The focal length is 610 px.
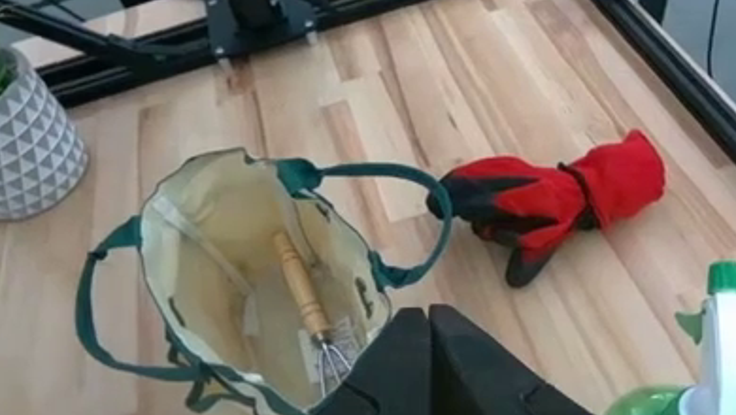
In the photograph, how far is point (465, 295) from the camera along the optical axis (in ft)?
1.570

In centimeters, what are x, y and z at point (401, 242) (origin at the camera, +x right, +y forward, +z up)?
(2.8, 52.1, -3.0)

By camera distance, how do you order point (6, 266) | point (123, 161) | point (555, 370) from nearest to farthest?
point (555, 370) < point (6, 266) < point (123, 161)

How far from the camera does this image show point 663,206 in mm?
499

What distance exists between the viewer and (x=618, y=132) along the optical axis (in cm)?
55.7

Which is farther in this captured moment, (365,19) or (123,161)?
(365,19)

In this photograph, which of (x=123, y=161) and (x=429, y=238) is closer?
(x=429, y=238)

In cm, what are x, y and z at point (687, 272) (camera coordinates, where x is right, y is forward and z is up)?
(24.2, 45.8, -4.9)

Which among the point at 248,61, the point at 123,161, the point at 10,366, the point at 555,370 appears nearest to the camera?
the point at 555,370

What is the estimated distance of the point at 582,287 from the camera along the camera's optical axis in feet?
1.528

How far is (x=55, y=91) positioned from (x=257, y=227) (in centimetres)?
41.7

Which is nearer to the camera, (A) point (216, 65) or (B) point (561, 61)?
(B) point (561, 61)

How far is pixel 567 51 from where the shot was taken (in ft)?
2.089

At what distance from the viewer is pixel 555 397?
7.1cm

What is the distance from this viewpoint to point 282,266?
49.5 centimetres

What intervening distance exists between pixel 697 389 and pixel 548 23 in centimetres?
48.1

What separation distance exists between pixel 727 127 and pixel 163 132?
1.812 ft

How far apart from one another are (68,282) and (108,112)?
0.235 m

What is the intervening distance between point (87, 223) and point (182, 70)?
0.745ft

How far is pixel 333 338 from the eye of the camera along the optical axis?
462 millimetres

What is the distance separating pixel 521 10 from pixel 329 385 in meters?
0.476

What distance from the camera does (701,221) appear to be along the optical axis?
0.484 metres

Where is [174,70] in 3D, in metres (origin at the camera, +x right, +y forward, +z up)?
(-0.229, 0.730, 0.161)
